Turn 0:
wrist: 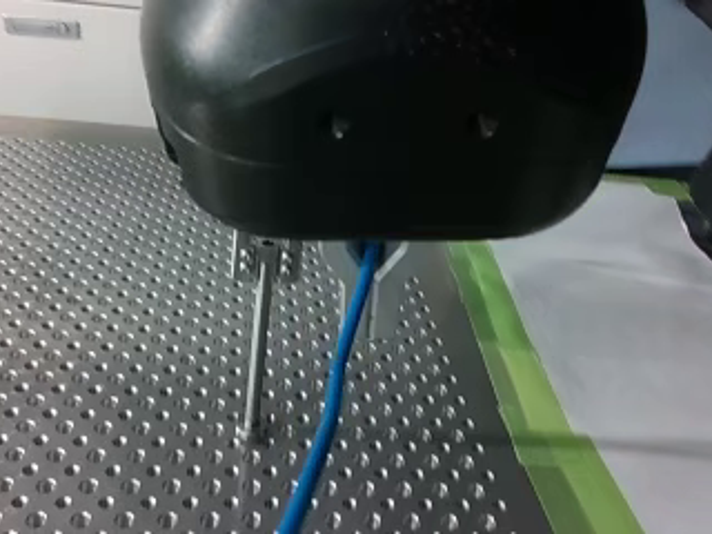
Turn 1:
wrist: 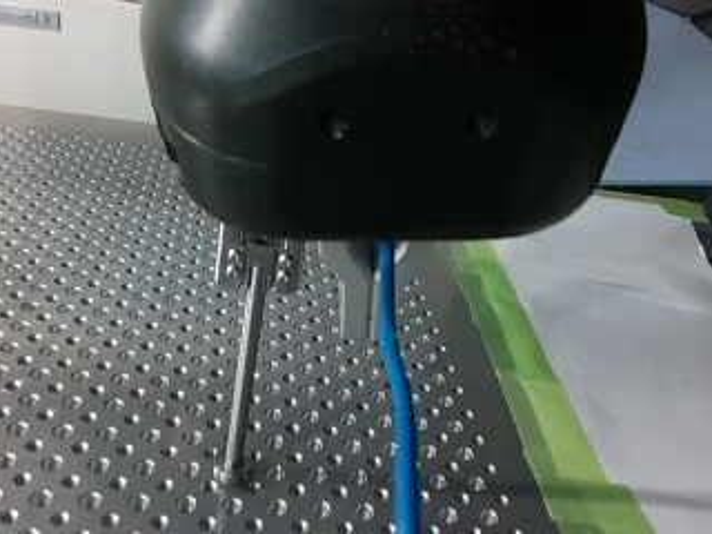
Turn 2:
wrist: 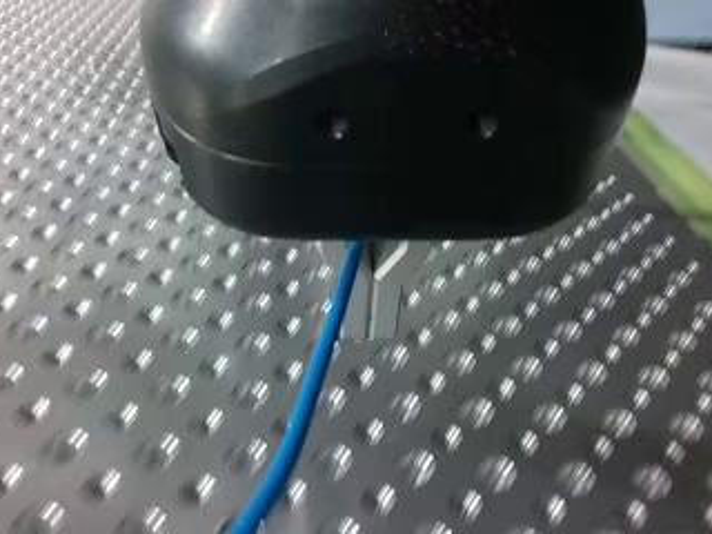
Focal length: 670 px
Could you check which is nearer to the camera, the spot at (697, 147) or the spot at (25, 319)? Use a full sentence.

Of the two, the spot at (697, 147) and the spot at (25, 319), the one nearest the camera is the spot at (25, 319).

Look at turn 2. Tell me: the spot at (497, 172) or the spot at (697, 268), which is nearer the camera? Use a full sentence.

Checking the spot at (497, 172) against the spot at (697, 268), the one with less depth is the spot at (497, 172).

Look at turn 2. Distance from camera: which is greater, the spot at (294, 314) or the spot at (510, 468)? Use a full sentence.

Between the spot at (294, 314) and the spot at (510, 468), the greater distance from the camera belongs to the spot at (294, 314).

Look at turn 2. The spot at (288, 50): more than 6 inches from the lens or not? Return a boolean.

False

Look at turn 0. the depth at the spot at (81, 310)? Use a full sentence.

The camera sees the spot at (81, 310) at a depth of 17.4 inches.

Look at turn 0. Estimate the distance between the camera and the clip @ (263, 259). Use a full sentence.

From where the picture was taken, the clip @ (263, 259) is about 12.2 inches away.

